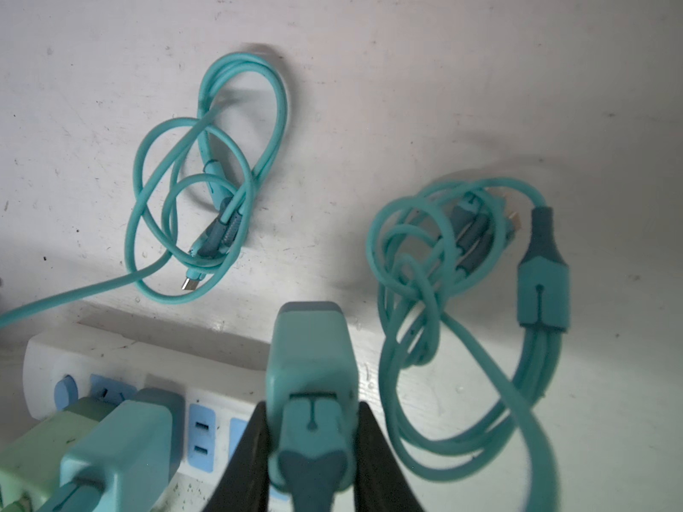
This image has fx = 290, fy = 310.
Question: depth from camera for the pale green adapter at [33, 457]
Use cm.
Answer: 11.5 centimetres

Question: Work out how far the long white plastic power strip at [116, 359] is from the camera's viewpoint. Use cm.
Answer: 15.1 centimetres

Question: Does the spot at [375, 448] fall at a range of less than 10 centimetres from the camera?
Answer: Yep

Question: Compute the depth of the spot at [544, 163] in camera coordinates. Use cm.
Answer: 13.1 centimetres

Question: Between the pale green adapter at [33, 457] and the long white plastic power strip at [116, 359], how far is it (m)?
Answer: 0.047 metres

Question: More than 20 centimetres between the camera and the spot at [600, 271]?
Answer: Nope

